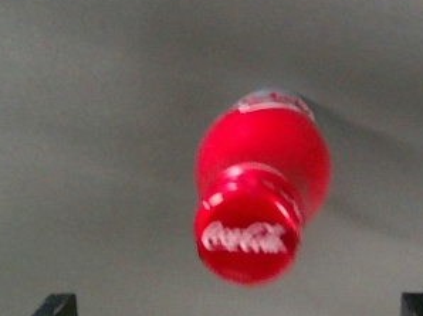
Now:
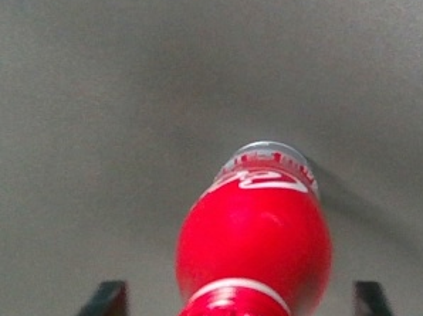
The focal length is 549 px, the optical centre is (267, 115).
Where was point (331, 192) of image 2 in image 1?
[331, 125]
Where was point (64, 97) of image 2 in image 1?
[75, 80]
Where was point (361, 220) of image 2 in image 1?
[361, 145]
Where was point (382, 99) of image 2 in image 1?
[361, 32]
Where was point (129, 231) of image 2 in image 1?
[155, 190]
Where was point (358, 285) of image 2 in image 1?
on the gripper
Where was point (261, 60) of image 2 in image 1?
[246, 15]
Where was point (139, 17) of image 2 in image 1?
out of view
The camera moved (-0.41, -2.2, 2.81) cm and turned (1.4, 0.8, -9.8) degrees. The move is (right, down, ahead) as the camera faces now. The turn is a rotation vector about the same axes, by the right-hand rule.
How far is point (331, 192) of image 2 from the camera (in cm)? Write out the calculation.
Same point in image 1: (331, 125)
Lens distortion: small
Corrected for the turn = (331, 125) rotated by (-1.4, -0.8, 9.8) degrees = (320, 148)
Parallax in y = 148 - 192 = -44 px
Pixels from centre = 148 - 115 = 33 px
Depth = (focal length * move down - pixels from centre * move ahead) / parallax = (549 * (-2.2) - 33 * 2.81) / (-44) = (-1207.8 - 92.73) / (-44) = -1300.53 / (-44) = 29.6 cm
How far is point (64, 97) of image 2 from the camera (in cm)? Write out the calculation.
Same point in image 1: (75, 80)
Lens distortion: small
Corrected for the turn = (75, 80) rotated by (-1.4, -0.8, 9.8) degrees = (74, 60)
Parallax in y = 60 - 97 = -37 px
Pixels from centre = 60 - 115 = -55 px
Depth = (focal length * move down - pixels from centre * move ahead) / parallax = (549 * (-2.2) - (-55) * 2.81) / (-37) = (-1207.8 - (-154.55)) / (-37) = -1053.25 / (-37) = 28.5 cm
